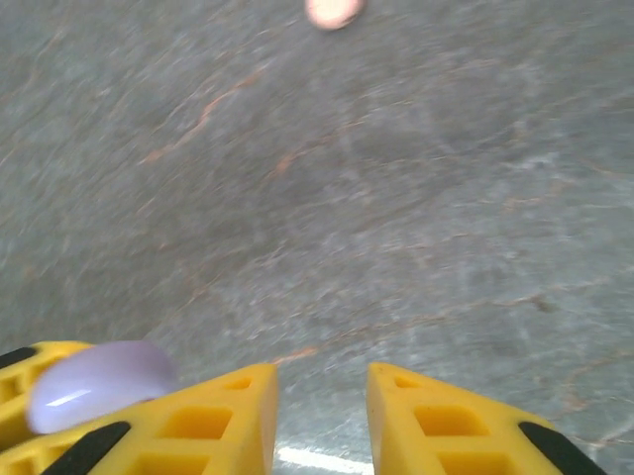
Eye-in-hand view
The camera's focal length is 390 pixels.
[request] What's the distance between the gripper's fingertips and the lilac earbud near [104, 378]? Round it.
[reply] 0.09 metres from the fingertips.
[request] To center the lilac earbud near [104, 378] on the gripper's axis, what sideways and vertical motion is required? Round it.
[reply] It's 0.08 metres left and 0.03 metres down in the gripper's frame.
